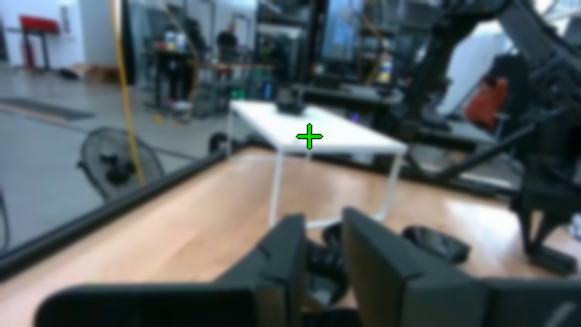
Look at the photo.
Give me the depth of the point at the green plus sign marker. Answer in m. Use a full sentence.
The distance from the camera to the point at the green plus sign marker is 0.435m.

